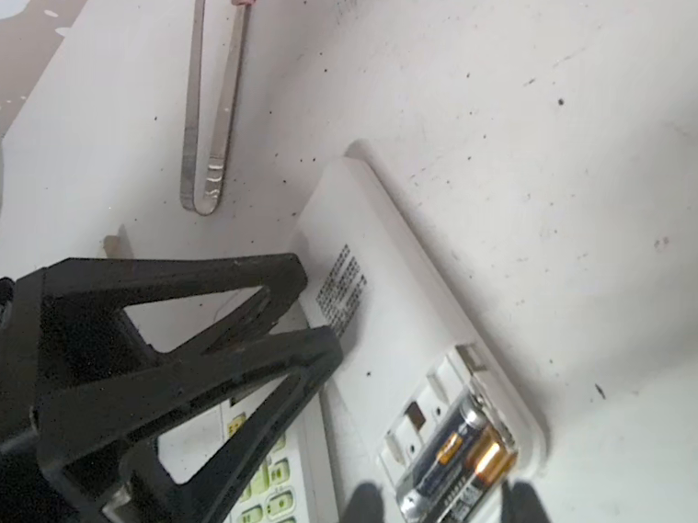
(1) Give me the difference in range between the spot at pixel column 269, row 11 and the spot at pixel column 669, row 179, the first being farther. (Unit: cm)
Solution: 17.3 centimeters more distance.
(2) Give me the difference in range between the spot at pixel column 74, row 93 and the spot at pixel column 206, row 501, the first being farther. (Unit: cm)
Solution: 38.4 centimeters more distance.
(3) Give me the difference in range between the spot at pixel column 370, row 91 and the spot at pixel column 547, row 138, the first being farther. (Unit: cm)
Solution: 7.0 centimeters more distance.
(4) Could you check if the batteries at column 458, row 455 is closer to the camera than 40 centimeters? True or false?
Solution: True.
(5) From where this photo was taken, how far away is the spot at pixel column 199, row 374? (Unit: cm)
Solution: It's 18.7 centimeters away.
